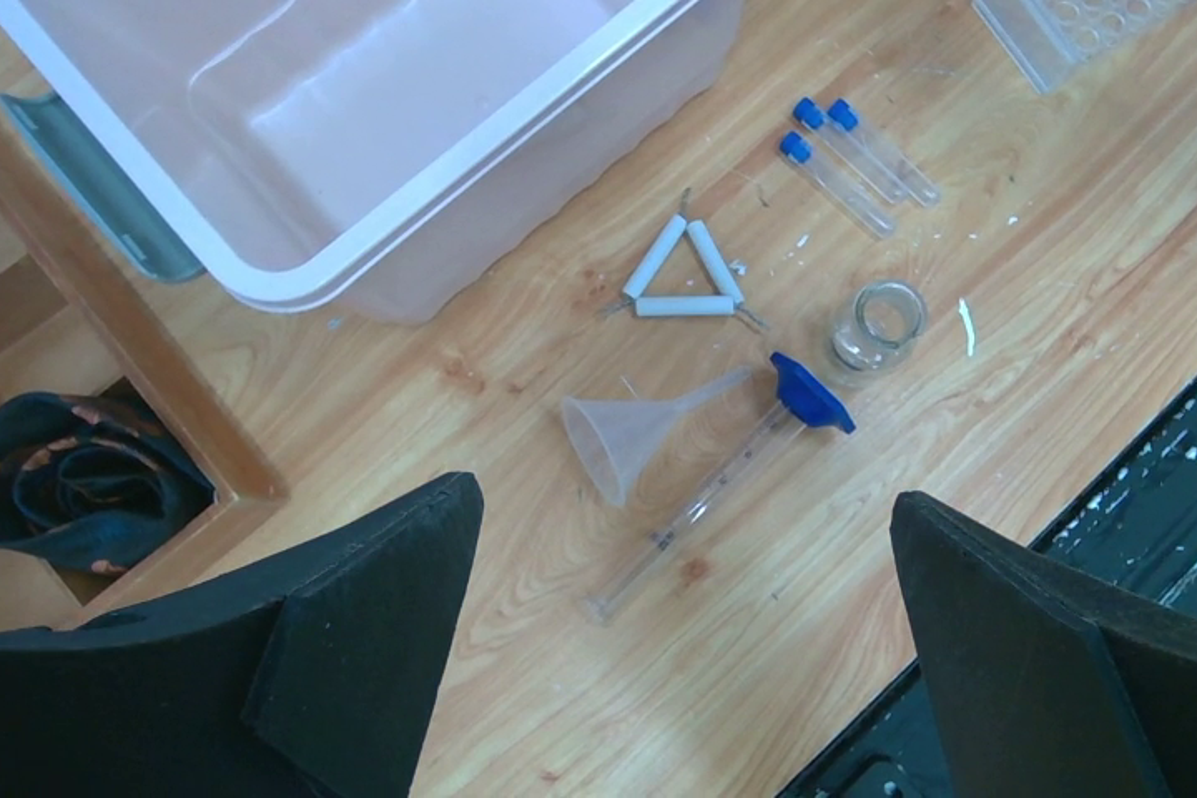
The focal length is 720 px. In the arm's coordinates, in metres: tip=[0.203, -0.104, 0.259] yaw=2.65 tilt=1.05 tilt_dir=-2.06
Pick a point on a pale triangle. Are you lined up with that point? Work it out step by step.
Pale triangle: at (680, 275)
Going straight down, the gripper lands at: (690, 520)
Error right in the image ≈ -0.007 m
Error up in the image ≈ 0.139 m
Image right, in the arm's axes = (cos(yaw), sin(yaw)) = (cos(2.65), sin(2.65)) = (-0.882, 0.472)
Image up, in the arm's axes = (-sin(yaw), cos(yaw)) = (-0.472, -0.882)
Move = error right * image right + error up * image up = -0.007 * (-0.882, 0.472) + 0.139 * (-0.472, -0.882) = (-0.059, -0.126) m
New position = tip + move = (0.203, -0.104) + (-0.059, -0.126) = (0.144, -0.230) m
Length of the move = sqrt((-0.059)^2 + (-0.126)^2) = 0.139 m
Lined up (within 0.02 m)? 0.139 >= 0.02, so no
